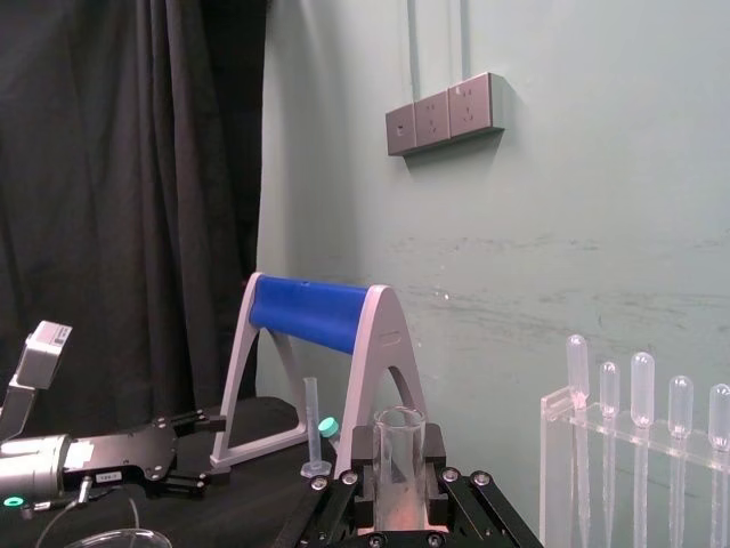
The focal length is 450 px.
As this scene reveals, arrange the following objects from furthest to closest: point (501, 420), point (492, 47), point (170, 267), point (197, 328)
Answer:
point (170, 267) > point (197, 328) > point (501, 420) > point (492, 47)

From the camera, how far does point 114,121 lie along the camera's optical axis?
1123 millimetres

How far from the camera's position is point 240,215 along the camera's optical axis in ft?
4.066

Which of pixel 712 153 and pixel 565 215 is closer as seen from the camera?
pixel 712 153

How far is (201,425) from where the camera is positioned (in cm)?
49.6

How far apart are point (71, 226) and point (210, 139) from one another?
44.0cm

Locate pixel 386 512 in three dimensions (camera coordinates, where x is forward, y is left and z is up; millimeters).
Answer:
(147, -5, -76)

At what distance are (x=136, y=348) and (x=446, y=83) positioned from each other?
97.0cm

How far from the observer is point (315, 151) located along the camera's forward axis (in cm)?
120.5

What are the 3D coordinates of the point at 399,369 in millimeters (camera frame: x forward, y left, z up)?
(457, -31, -89)

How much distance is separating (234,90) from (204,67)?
0.224 m

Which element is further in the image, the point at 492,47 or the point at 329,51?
the point at 329,51

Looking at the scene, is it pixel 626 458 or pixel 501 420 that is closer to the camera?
pixel 626 458

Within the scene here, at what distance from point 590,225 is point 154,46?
0.998 metres

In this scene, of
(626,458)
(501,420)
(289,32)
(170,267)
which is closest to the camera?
(626,458)

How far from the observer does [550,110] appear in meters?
0.681

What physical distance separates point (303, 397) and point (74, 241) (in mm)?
809

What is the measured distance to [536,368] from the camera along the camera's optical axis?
73.9 centimetres

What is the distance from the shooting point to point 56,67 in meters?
1.072

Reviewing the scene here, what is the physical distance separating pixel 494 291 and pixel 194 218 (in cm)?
65.1

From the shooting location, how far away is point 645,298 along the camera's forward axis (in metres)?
0.599

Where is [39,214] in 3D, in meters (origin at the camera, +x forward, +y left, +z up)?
(1.083, 0.804, 0.164)

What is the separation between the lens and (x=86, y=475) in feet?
1.349
